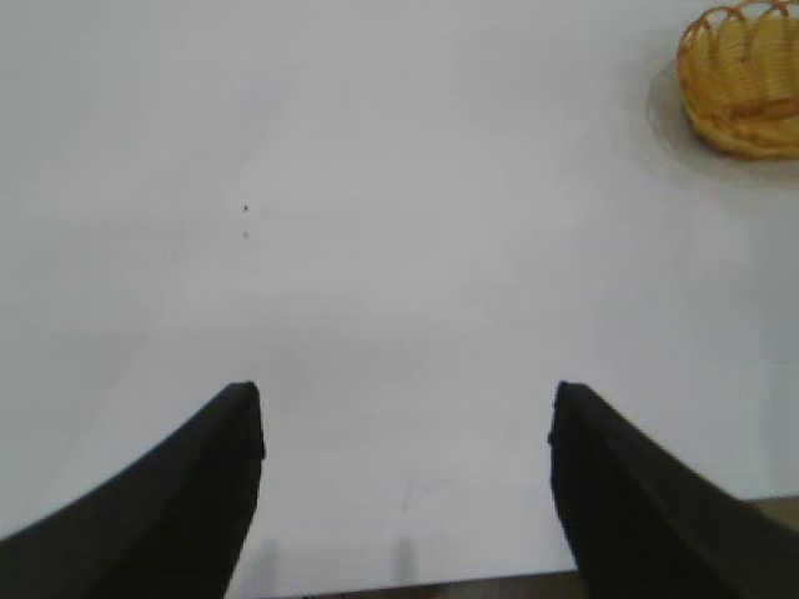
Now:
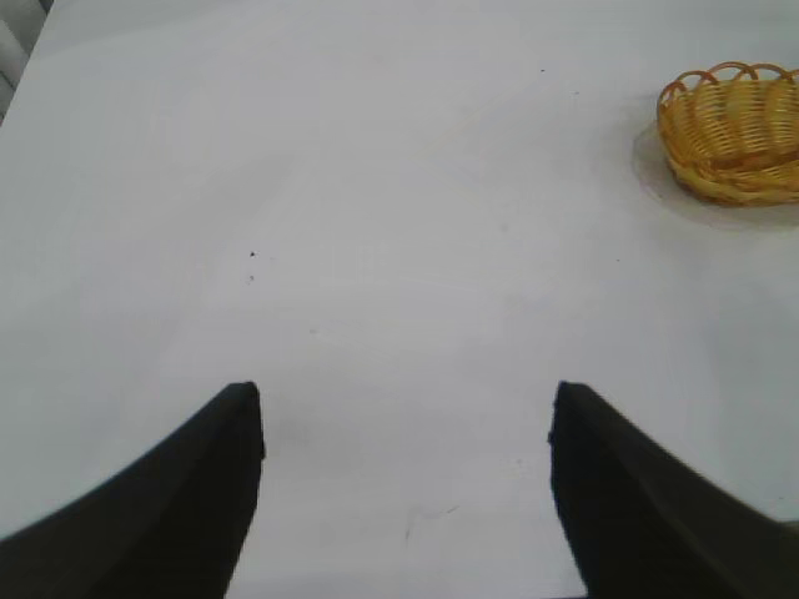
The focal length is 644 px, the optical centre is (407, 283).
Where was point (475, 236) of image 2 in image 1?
[476, 191]
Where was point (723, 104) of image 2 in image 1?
[749, 44]
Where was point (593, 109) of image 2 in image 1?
[608, 45]
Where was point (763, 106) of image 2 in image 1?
[791, 48]
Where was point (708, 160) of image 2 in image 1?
[727, 108]
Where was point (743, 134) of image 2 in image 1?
[767, 78]
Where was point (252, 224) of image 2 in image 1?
[242, 174]
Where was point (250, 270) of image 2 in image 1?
[242, 224]
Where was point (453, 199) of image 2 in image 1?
[455, 148]
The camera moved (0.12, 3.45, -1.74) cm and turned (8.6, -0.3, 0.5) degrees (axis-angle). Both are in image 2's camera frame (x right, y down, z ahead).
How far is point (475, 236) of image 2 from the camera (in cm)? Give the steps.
Same point in image 1: (476, 191)
Lens distortion: small
With the camera's turn undone = (476, 191) rotated by (-8.6, 0.3, -0.5) degrees = (478, 288)
Parallax in y = 288 − 236 = 52 px
Pixels from centre = 288 − 283 = 5 px
Depth = (focal length × move down − pixels from centre × move ahead) / parallax = (644 × 3.45 − 5 × (-1.74)) / 52 = (2221.8 − (-8.7)) / 52 = 2230.5 / 52 = 42.9 cm
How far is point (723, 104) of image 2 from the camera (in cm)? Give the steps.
Same point in image 1: (749, 44)
Lens distortion: small
With the camera's turn undone = (749, 44) rotated by (-8.6, 0.3, -0.5) degrees = (737, 146)
Parallax in y = 146 − 104 = 42 px
Pixels from centre = 146 − 283 = -137 px
Depth = (focal length × move down − pixels from centre × move ahead) / parallax = (644 × 3.45 − (-137) × (-1.74)) / 42 = (2221.8 − 238.38) / 42 = 1983.42 / 42 = 47.2 cm
